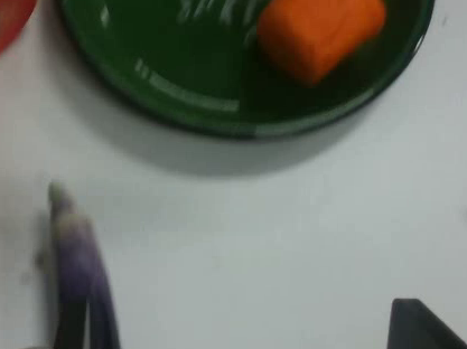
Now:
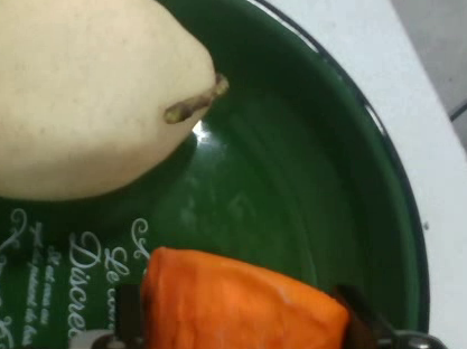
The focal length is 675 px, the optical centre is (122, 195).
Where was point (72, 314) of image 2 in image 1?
[225, 8]
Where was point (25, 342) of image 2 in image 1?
[195, 15]
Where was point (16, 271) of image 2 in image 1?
out of view
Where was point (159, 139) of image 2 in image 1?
out of view
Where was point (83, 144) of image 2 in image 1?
out of view
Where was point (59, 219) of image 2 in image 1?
out of view
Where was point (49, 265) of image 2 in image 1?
out of view
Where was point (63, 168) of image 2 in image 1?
out of view
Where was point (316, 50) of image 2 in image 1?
out of view
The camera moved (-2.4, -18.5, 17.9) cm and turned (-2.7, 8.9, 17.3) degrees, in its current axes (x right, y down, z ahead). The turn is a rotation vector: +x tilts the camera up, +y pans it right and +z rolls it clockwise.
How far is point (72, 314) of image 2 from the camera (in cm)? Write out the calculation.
In image 1: (225, 8)
Lens distortion: small
Corrected for the turn = (225, 8) rotated by (2.7, -8.9, -17.3) degrees = (56, -32)
Shift in y = -32 - 314 = -346 px
Pixels from centre = -32 - 195 = -227 px
Depth = (focal length * move down - pixels from centre * move ahead) / shift = (675 * (-18.5) - (-227) * 17.9) / (-346) = (-12487.5 - (-4063.3)) / (-346) = -8424.2 / (-346) = 24.3 cm
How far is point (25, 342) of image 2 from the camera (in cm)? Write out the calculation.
In image 1: (195, 15)
Lens distortion: small
Corrected for the turn = (195, 15) rotated by (2.7, -8.9, -17.3) degrees = (29, -17)
Shift in y = -17 - 342 = -359 px
Pixels from centre = -17 - 195 = -212 px
Depth = (focal length * move down - pixels from centre * move ahead) / shift = (675 * (-18.5) - (-212) * 17.9) / (-359) = (-12487.5 - (-3794.8)) / (-359) = -8692.7 / (-359) = 24.2 cm
